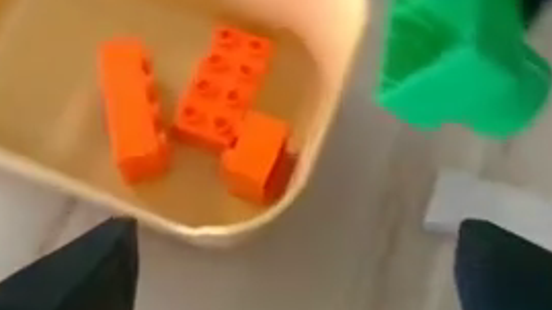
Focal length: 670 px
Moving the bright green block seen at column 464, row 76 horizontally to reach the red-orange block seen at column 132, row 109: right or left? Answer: Left.
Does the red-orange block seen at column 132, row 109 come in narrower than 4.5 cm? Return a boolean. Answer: True
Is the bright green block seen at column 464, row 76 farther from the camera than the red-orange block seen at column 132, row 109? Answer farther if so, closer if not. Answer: Closer.
